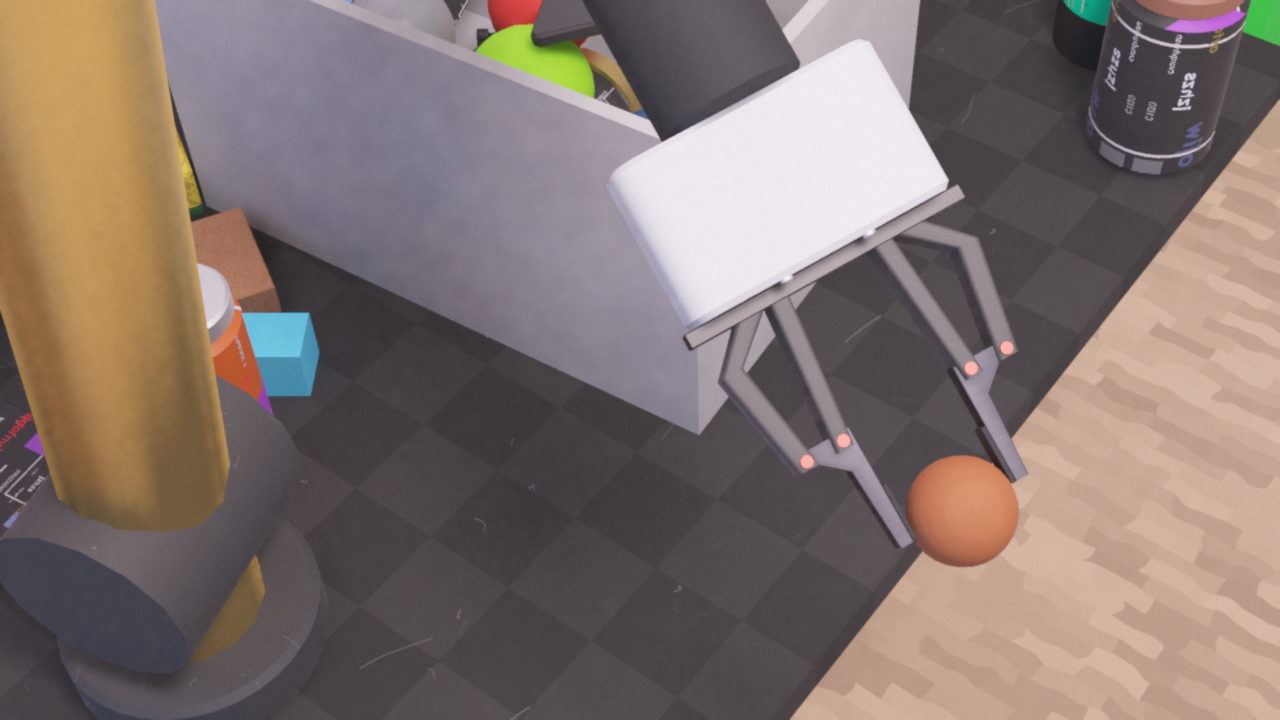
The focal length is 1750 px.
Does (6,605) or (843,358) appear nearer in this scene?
(6,605)

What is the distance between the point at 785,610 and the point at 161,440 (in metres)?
0.352

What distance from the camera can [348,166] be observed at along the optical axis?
1030mm

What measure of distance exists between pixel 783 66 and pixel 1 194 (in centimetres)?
28.2

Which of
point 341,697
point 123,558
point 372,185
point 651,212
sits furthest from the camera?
point 372,185

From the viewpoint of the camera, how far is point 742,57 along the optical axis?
0.603 metres

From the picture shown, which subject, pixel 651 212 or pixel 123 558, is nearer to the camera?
pixel 651 212

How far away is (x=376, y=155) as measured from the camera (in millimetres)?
1006

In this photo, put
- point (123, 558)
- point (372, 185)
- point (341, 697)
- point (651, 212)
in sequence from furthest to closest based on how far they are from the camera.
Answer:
point (372, 185), point (341, 697), point (123, 558), point (651, 212)

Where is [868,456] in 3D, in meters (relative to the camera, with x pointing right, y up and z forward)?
(0.131, -0.055, 1.001)

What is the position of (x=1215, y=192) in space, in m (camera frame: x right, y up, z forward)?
(0.770, 0.224, 2.342)

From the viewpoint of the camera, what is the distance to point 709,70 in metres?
0.602

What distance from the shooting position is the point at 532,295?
39.93 inches

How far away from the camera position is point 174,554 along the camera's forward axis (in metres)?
0.803

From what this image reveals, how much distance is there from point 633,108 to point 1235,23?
1.212 ft

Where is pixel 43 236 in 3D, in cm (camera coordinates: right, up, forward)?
(-21.7, 4.5, 63.8)

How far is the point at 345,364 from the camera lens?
1.062 m

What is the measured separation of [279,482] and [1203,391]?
59.92 inches

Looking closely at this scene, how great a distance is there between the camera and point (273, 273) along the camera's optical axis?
3.658 feet

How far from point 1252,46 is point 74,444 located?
863 mm

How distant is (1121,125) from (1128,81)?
35 millimetres

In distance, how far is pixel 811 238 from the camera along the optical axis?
611mm

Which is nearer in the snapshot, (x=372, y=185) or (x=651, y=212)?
(x=651, y=212)
